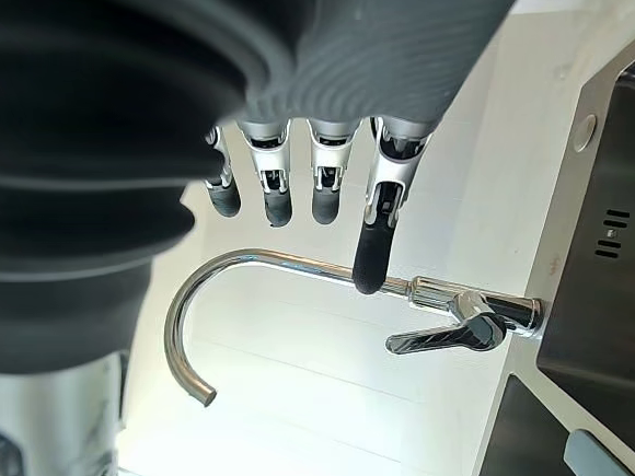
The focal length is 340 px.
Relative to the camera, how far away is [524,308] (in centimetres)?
39.8

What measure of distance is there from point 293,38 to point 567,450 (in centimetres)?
38.0

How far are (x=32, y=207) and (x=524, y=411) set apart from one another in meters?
0.508

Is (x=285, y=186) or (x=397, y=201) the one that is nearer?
(x=397, y=201)

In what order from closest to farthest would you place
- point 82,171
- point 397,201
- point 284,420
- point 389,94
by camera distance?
1. point 82,171
2. point 389,94
3. point 397,201
4. point 284,420

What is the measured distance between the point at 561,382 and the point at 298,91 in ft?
1.324

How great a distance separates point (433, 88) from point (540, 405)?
1.511 ft

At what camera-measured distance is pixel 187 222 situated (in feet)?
0.218

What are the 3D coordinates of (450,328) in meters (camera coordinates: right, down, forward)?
(0.136, 0.094, 0.353)

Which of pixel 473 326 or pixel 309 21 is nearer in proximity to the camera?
pixel 309 21

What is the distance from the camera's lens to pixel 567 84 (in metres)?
0.508

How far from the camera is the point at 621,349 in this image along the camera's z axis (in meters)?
0.344

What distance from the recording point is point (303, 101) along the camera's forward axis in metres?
0.080

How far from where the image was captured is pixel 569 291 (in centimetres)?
35.9

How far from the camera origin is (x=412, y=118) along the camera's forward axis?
0.289 ft

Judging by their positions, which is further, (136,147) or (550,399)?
(550,399)

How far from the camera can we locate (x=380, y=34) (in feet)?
0.213

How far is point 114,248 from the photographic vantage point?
0.053 meters

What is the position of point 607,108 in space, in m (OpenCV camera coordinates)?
(0.279, -0.124, 0.358)

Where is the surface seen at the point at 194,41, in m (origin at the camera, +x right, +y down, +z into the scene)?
(-0.019, -0.030, 0.054)

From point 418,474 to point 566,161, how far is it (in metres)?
0.642

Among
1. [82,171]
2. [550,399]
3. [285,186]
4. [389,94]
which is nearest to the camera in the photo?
[82,171]

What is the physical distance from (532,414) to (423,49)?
47.6 centimetres
